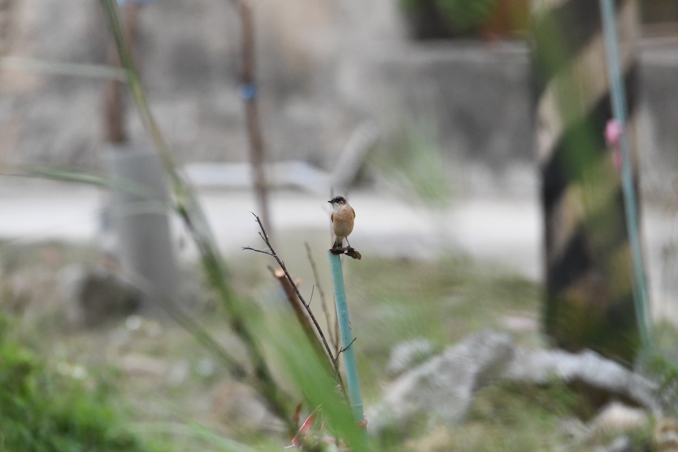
The bare branch seen at [295, 289], length end to end?
Options: 0.1 meters | 0.4 meters | 0.3 meters | 0.2 meters
0.4 meters
What depth does the camera see the thin metal pole seen at [346, 339] at?
Options: 2.3 meters | 3.2 meters
2.3 meters
Need to know how long the thin metal pole seen at [346, 339] is before moving on.
Options: 0.4 meters | 0.2 meters
0.4 meters
Is the breadth of the small brown bird seen at [342, 220] smaller than 0.06 meters?
Options: Yes | No
Yes
